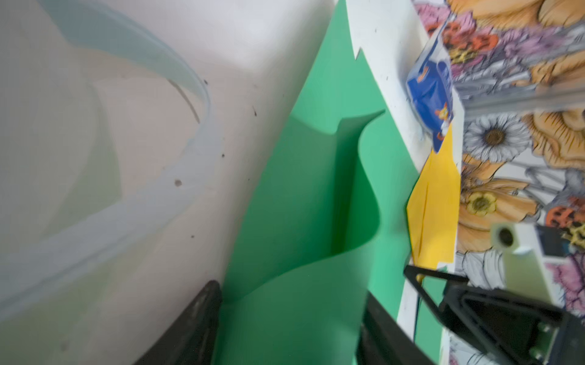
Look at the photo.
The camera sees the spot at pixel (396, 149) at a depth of 0.236 metres.
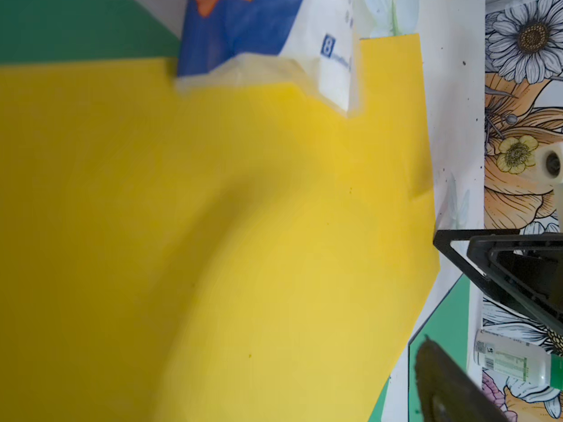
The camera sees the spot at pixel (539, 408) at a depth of 0.527 metres.
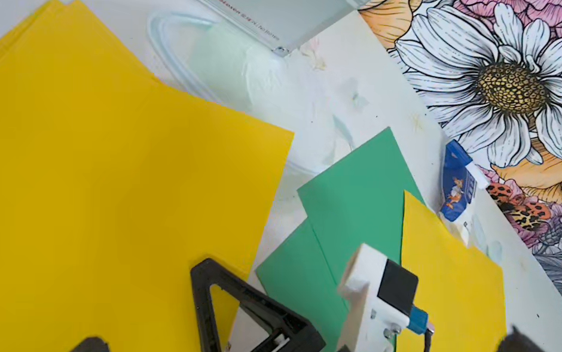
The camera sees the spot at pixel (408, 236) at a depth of 0.528 metres.
